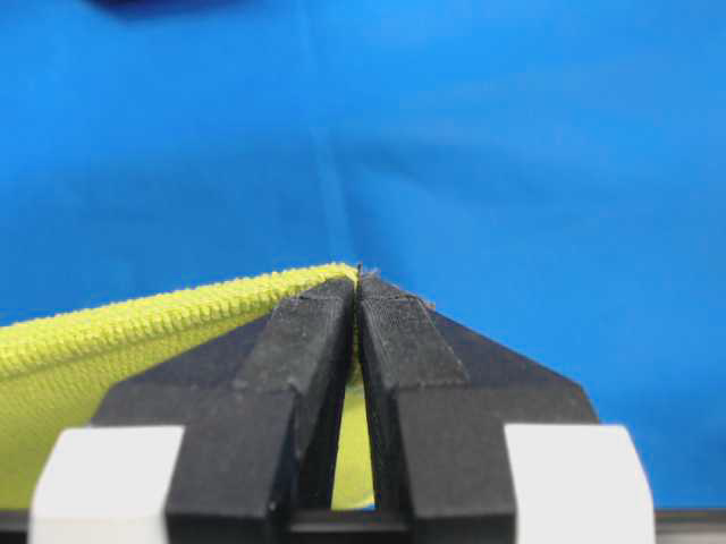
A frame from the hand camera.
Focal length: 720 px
Quick one: depth of the spot at <560, 353>? Spell it out. Answer: Twenty-seven centimetres
How far does the camera sit from the spot at <293, 150>? Spell it out. Answer: Thirty-one centimetres
What's the z-distance of the spot at <452, 168> from the camera? Spell it out. Answer: Thirty-one centimetres
Checking: how far is the spot at <607, 88> from my camera right now? Spell it out. Answer: Thirty-one centimetres
Let me know the depth of the spot at <623, 188>. Spell it out. Answer: Twenty-nine centimetres
please estimate depth for the spot at <632, 390>
Spell it out. Answer: Twenty-six centimetres
Need depth of the spot at <359, 207> from the camera. Spell it out. Answer: Thirty centimetres
How far is the spot at <452, 168> located from the spot at <607, 88>? Spell it out. Answer: Eight centimetres
